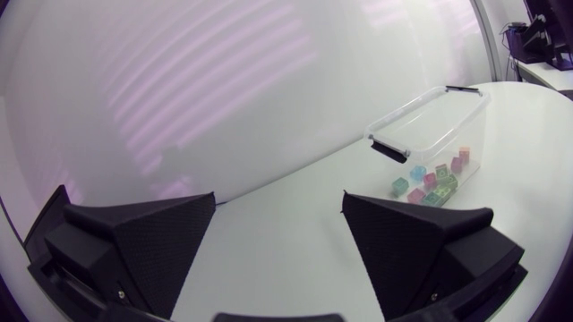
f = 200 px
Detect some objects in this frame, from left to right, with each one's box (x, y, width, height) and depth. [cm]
- colorful translucent cube: [392, 177, 17, 20], 40.8 cm
- colorful translucent cube: [407, 188, 19, 16], 34.7 cm
- colorful translucent cube: [410, 165, 16, 17], 41.5 cm
- colorful translucent cube: [422, 192, 19, 15], 31.4 cm
- colorful translucent cube: [433, 184, 20, 20], 30.7 cm
- colorful translucent cube: [436, 164, 13, 20], 33.5 cm

